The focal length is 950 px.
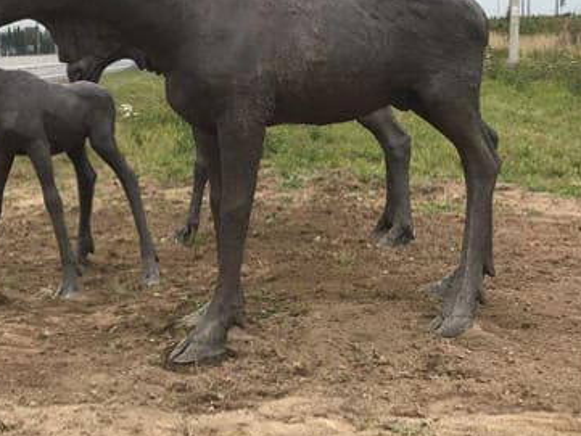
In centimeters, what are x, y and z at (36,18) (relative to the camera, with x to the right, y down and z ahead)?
(-125, -98, 457)

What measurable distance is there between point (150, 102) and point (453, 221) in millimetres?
12351

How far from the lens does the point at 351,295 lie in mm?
5708

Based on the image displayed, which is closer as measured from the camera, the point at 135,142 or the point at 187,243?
the point at 187,243

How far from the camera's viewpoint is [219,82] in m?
4.59

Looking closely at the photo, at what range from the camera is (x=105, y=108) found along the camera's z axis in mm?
6505

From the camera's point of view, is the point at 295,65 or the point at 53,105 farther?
the point at 53,105

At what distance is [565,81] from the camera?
19545mm

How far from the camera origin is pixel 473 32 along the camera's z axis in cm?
523

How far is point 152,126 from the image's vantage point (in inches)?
584

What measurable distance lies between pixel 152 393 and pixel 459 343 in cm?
158

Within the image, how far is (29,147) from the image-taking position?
5.94m

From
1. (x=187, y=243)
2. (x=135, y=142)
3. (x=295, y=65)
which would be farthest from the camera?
(x=135, y=142)

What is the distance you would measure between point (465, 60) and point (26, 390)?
9.35 ft

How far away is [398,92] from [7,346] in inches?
98.2

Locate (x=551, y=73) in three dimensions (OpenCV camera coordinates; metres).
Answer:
(5.49, -3.07, 20.65)

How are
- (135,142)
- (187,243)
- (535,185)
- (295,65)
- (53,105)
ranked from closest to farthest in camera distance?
(295,65) → (53,105) → (187,243) → (535,185) → (135,142)

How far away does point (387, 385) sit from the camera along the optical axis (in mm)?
4303

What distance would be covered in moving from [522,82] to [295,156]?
10.1m

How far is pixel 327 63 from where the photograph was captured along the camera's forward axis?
15.8 ft

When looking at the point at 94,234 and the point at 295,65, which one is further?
the point at 94,234

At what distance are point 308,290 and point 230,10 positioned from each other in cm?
192

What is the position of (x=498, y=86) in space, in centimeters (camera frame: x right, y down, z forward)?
(437, -280, 2055)
